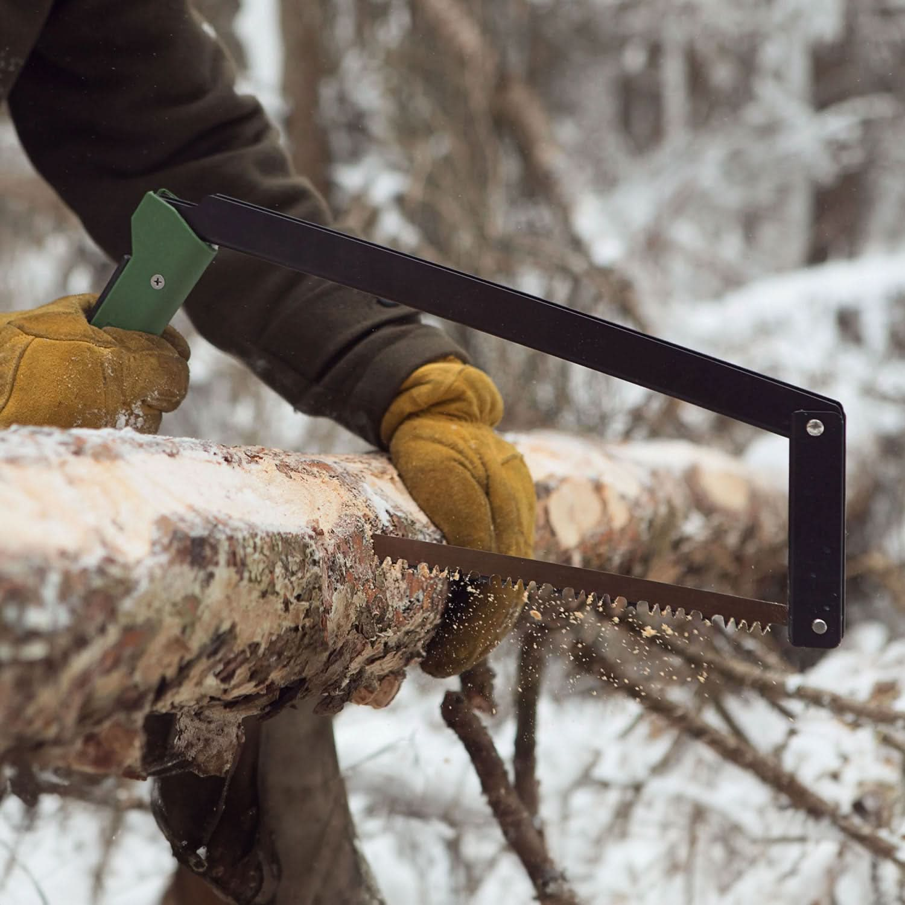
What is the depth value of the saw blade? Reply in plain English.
Maybe 1.026 m.
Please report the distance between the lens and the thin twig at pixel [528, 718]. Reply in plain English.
The camera is 1.121 m from the thin twig at pixel [528, 718].
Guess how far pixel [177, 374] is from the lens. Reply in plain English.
The camera is 1.062 m from pixel [177, 374].
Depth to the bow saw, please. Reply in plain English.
It's roughly 0.983 m from the lens.
